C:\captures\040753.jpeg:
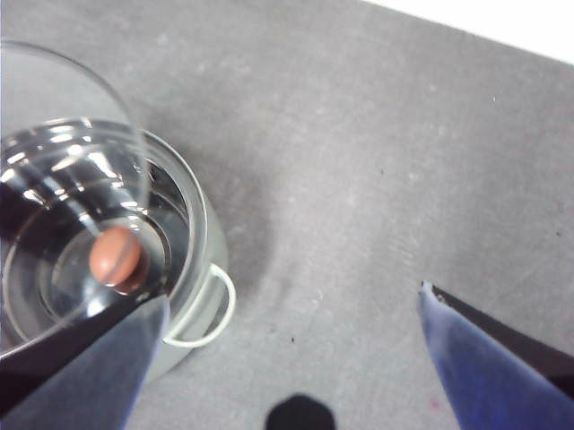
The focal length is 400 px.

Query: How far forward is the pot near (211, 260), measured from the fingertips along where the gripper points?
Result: About 19.1 cm.
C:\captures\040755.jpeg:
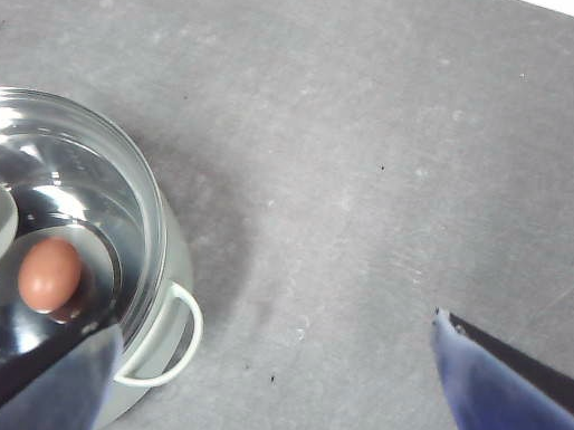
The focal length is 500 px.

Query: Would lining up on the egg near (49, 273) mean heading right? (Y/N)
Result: N
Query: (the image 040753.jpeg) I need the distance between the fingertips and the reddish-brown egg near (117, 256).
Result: The reddish-brown egg near (117, 256) is 30.2 cm away.
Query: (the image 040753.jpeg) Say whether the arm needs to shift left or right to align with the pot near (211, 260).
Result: From what I can see, left.
